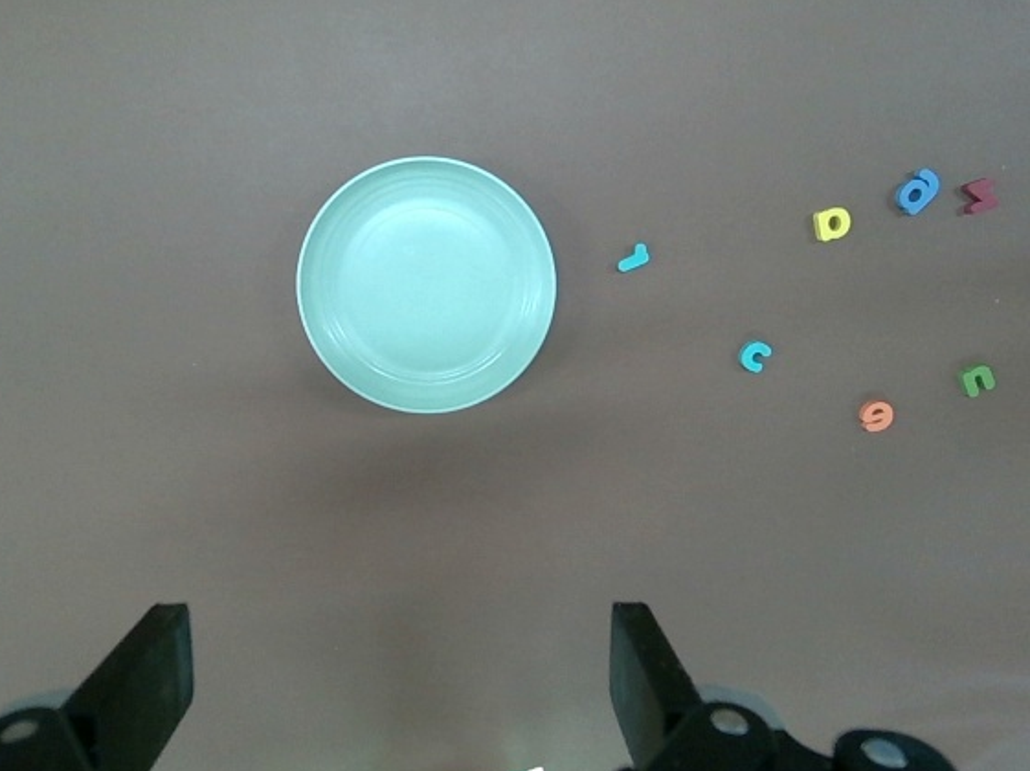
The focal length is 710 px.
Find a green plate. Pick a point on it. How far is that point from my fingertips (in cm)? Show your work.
Where the fingertips would meet: at (403, 618), depth ≈ 16.4 cm
Green plate: at (428, 272), depth ≈ 55.9 cm
Ahead = object depth − fingertip depth = 55.9 − 16.4 = 39.5 cm
Right of the fingertips ≈ -0.5 cm
Down from the fingertips ≈ -12.2 cm
Straight-line distance = √(ahead² + right² + down²) = √(39.5² + (-0.5)² + (-12.2)²) = 41.3 cm
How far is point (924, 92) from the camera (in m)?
0.545
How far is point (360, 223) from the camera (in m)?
0.546
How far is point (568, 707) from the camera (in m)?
0.655
